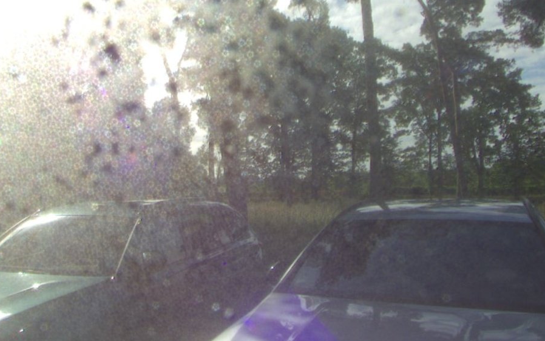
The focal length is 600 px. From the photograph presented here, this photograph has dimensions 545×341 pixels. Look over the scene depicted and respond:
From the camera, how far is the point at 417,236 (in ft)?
11.7

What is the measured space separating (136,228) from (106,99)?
19.2 meters

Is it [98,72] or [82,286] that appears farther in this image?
[98,72]

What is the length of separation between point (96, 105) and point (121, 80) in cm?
137

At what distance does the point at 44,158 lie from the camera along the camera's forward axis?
84.6ft

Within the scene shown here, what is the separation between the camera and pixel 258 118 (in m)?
13.1

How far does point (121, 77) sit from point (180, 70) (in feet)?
45.4

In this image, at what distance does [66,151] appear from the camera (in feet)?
77.1

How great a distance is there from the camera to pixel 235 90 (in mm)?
9890

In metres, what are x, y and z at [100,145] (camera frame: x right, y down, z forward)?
(-7.37, -1.04, 24.70)

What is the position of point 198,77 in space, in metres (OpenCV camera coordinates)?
(-1.22, -1.43, 9.55)

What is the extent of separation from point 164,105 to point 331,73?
4505 mm

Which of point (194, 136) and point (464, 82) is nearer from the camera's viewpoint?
point (194, 136)

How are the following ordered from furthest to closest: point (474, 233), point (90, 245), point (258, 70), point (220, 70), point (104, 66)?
point (258, 70)
point (220, 70)
point (104, 66)
point (90, 245)
point (474, 233)

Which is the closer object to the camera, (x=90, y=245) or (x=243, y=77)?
(x=90, y=245)

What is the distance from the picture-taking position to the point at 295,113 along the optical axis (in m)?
49.1

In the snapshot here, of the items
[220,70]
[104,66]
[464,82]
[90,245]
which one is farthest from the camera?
[464,82]

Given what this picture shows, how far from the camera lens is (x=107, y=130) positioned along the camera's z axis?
2459cm

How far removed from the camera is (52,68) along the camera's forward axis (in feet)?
27.3

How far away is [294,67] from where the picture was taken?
11601 mm

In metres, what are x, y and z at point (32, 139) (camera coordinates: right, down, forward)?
(-10.48, -1.35, 24.85)

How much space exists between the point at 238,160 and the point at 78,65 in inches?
248

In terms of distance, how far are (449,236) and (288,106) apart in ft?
170
